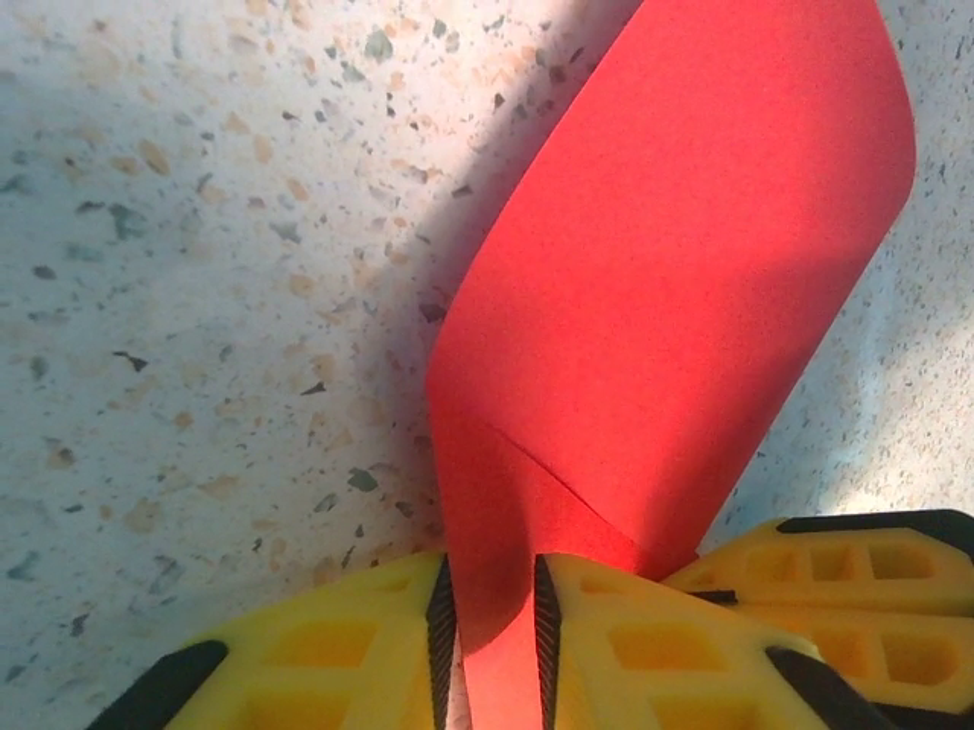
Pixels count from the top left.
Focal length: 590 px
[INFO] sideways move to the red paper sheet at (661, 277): Right by 1in.
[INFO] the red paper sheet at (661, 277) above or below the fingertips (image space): Above.
